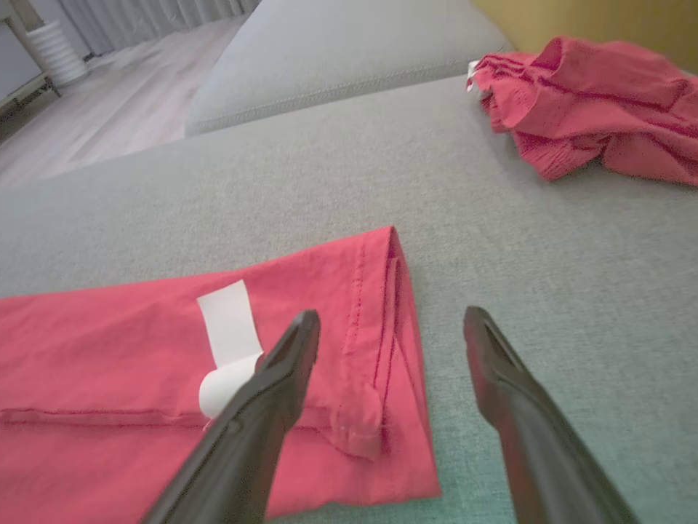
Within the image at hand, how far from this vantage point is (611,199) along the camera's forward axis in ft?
0.652

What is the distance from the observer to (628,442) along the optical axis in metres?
0.121

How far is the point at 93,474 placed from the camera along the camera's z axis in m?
0.157

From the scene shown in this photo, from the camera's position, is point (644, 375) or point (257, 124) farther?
point (257, 124)

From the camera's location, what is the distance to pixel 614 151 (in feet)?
0.667

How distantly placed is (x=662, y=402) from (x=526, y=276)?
0.079 m

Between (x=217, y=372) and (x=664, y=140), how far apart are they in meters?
0.260

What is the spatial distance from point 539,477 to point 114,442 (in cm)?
18.3

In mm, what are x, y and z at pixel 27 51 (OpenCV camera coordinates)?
(-2039, -1339, 2467)

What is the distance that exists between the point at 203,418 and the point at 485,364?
128mm

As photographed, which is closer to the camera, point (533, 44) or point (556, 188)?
point (556, 188)

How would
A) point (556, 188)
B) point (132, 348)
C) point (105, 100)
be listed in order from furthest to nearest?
point (105, 100) > point (556, 188) > point (132, 348)

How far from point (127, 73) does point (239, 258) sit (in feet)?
10.102

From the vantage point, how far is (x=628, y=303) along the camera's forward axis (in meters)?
0.155

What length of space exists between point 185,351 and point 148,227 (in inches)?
5.78

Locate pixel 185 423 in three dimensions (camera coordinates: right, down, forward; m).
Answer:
(-0.072, 0.071, 0.159)

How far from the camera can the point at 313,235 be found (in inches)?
9.15

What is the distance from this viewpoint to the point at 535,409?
66 millimetres

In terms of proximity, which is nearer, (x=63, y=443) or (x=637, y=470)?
(x=637, y=470)

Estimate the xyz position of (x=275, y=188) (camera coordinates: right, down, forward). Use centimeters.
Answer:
(-5.4, -5.5, 27.9)

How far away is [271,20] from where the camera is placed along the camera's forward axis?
2.809ft

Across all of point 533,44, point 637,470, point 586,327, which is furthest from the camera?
point 533,44

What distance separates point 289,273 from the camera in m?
0.187
